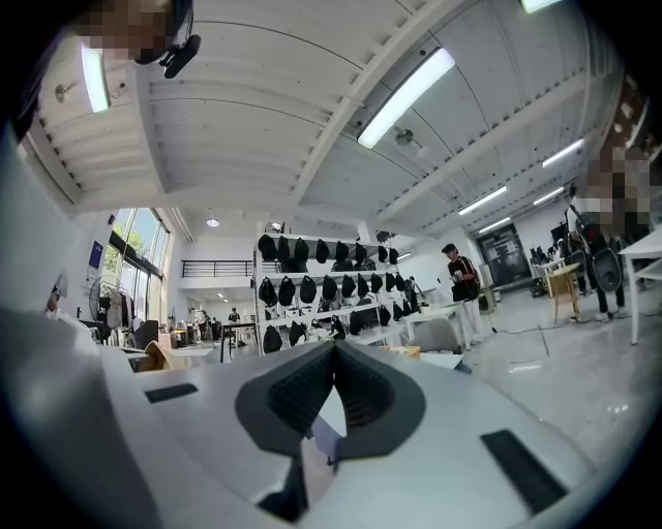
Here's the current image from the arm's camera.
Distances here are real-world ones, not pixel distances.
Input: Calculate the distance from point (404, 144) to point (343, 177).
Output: Somewhere around 1.05 metres.
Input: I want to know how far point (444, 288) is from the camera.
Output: 4.28 metres, roughly.
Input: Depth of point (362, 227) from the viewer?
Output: It's 3.03 metres away.
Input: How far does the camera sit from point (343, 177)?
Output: Point (343, 177) sits about 2.16 metres away.
